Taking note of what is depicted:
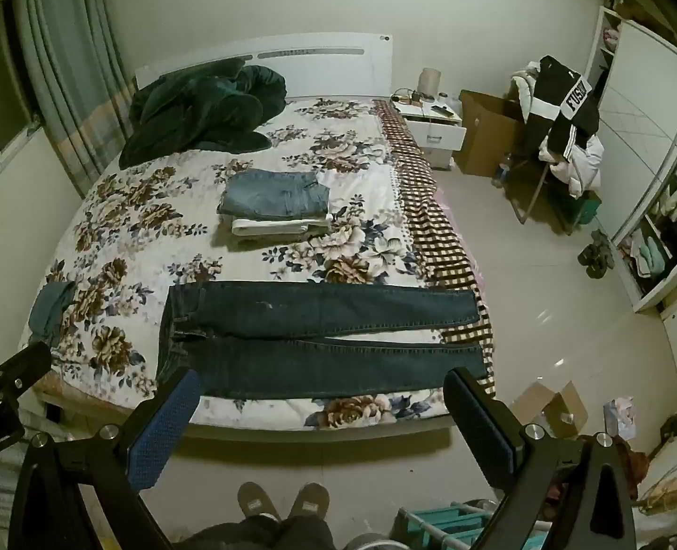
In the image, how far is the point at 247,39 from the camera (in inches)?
53.18

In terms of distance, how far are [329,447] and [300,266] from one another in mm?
676

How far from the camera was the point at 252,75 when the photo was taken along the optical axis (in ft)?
4.465

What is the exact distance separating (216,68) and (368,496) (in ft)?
7.039

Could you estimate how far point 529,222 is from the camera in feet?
5.915

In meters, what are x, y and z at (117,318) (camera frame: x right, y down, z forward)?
(-0.685, 0.132, 0.707)

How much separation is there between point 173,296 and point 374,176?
848 millimetres

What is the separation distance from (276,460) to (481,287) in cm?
93.4

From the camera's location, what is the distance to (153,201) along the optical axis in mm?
1005

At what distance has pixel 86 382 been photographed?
600mm

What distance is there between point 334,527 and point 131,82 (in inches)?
110.13

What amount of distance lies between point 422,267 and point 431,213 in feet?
0.825

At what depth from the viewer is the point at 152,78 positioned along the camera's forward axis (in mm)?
1376

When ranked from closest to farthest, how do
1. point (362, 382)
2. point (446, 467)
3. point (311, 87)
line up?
point (362, 382)
point (446, 467)
point (311, 87)

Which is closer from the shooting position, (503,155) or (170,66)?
(170,66)

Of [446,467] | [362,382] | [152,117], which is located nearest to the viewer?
[362,382]

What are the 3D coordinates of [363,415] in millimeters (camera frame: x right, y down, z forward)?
(63, 337, 642)

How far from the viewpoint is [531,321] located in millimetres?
1335

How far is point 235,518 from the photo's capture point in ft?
2.459

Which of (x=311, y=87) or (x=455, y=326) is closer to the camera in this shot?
(x=455, y=326)

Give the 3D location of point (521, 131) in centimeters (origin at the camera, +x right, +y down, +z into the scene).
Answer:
(132.0, -103.6, 159.7)

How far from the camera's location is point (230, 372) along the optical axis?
2.201 ft

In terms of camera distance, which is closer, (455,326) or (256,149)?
(455,326)
